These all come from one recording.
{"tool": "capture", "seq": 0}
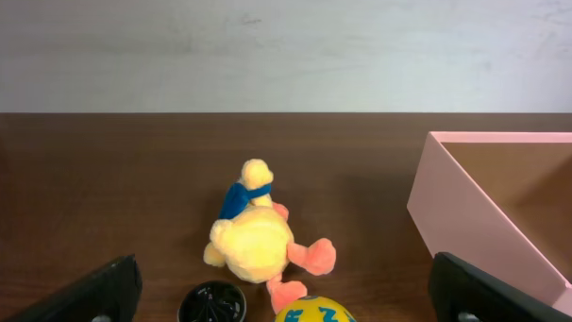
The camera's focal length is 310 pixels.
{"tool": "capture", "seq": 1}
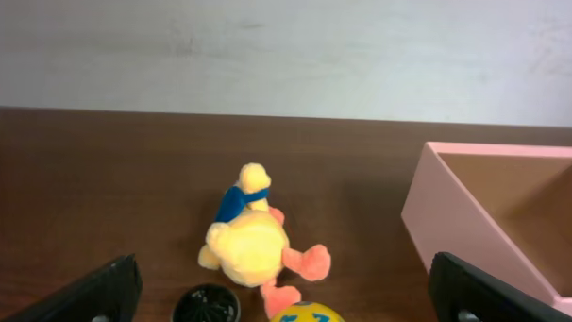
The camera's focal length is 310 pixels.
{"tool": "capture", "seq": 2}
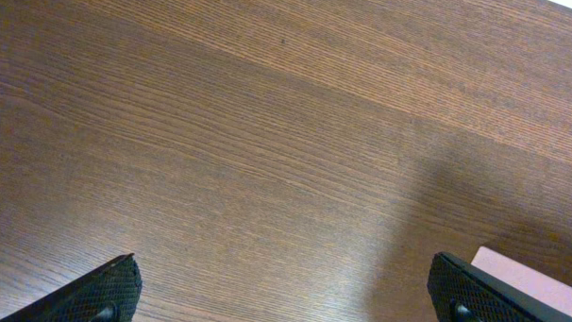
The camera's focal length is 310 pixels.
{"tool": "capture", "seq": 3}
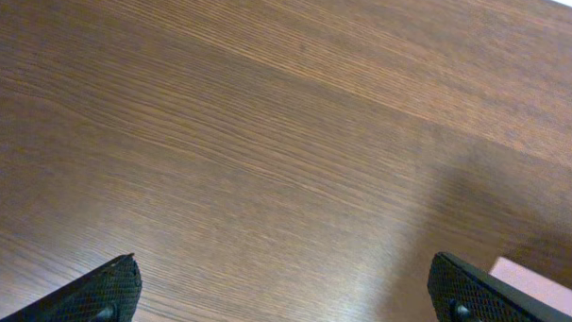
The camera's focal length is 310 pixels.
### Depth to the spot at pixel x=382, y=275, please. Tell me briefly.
I'd estimate 30.4 cm.

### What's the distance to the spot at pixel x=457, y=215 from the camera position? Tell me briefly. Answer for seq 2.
Looks like 30.9 cm.

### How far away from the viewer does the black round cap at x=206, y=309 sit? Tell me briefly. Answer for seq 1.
Maybe 23.3 cm.

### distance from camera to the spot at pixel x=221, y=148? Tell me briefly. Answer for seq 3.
Close to 29.9 cm.

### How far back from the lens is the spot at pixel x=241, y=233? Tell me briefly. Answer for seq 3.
Around 30.2 cm.

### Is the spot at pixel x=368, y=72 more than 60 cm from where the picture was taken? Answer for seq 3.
no

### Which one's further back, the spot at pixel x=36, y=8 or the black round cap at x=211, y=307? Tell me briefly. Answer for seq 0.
The spot at pixel x=36, y=8 is deeper.

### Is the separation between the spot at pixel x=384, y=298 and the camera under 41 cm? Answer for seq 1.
yes

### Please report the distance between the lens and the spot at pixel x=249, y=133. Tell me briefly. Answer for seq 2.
That's 29.7 cm.

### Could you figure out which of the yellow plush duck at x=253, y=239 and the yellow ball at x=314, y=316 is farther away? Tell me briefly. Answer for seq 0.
The yellow plush duck, I'd say.

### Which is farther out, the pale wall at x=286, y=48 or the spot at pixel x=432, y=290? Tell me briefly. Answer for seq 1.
The pale wall at x=286, y=48 is further away.

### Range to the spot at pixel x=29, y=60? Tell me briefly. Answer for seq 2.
Roughly 28.5 cm.

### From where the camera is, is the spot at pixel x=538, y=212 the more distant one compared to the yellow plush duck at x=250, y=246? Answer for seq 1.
yes

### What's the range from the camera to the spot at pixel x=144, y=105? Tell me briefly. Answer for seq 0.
The depth is 60.9 cm.

